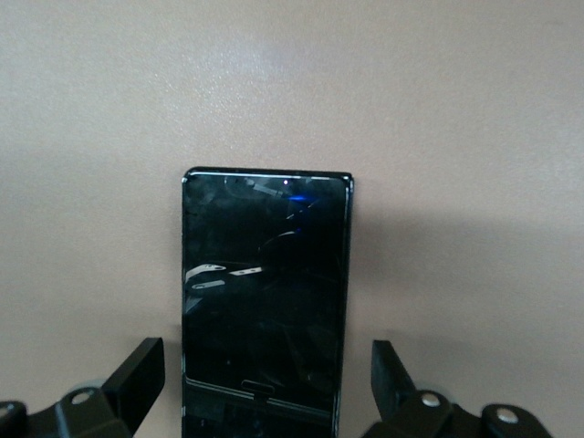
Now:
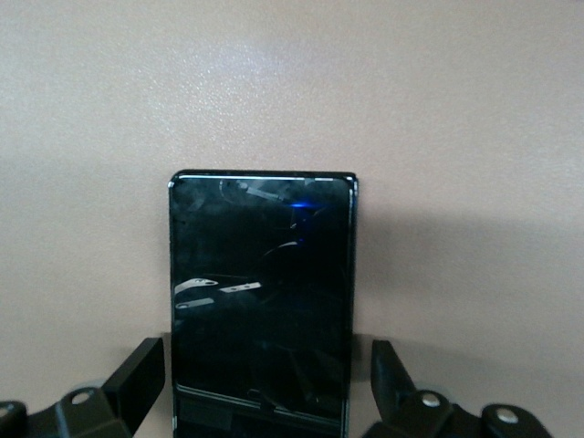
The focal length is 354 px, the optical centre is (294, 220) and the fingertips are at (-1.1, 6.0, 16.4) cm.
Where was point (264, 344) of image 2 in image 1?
[263, 324]
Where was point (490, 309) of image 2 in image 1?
[470, 299]
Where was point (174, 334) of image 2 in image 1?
[185, 315]
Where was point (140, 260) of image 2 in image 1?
[153, 248]
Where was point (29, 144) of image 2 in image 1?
[53, 140]
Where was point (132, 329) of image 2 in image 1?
[145, 312]
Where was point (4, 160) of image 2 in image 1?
[28, 154]
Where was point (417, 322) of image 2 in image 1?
[405, 310]
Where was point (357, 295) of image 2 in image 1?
[350, 283]
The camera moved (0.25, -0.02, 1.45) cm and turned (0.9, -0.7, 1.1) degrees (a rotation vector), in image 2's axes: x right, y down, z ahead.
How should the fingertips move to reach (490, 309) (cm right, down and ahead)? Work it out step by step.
Same point in image 1: (470, 299)
Lens distortion: small
Without the rotation = (470, 299) rotated by (-0.9, 0.7, -1.1) degrees = (478, 302)
Parallax in x = 478 − 490 = -12 px
Pixels from centre = 478 − 294 = 184 px
Depth = (focal length × move right − pixels from centre × move ahead) / parallax = (354 × 0.25 − 184 × 1.45) / (-12) = (88.5 − 266.8) / (-12) = -178.3 / (-12) = 14.9 cm
Right of the camera = (x − centre x) × depth / focal length = (490 − 294) × 14.9 / 354 = 8.2 cm
Down from the camera = (y − centre y) × depth / focal length = (309 − 220) × 14.9 / 354 = 3.7 cm
From the fingertips = (right, down, depth) − fingertips = (8.2, 3.7, 14.9) − (-1.1, 6.0, 16.4) = (9.3, -2.3, -1.5) cm
Is that point where the fingertips would close? no
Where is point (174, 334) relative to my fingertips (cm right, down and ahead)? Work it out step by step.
Same point in image 1: (185, 315)
Lens distortion: small
Without the rotation = (185, 315) rotated by (-0.9, 0.7, -1.1) degrees = (191, 323)
Parallax in x = 191 − 174 = 17 px
Pixels from centre = 191 − 294 = -103 px
Depth = (focal length × move right − pixels from centre × move ahead) / parallax = (354 × 0.25 − (-103) × 1.45) / 17 = (88.5 − (-149.35)) / 17 = 237.85 / 17 = 14.0 cm
Right of the camera = (x − centre x) × depth / focal length = (174 − 294) × 14.0 / 354 = -4.7 cm
Down from the camera = (y − centre y) × depth / focal length = (334 − 220) × 14.0 / 354 = 4.5 cm
From the fingertips = (right, down, depth) − fingertips = (-4.7, 4.5, 14.0) − (-1.1, 6.0, 16.4) = (-3.6, -1.5, -2.4) cm
Is that point where the fingertips would close? maybe
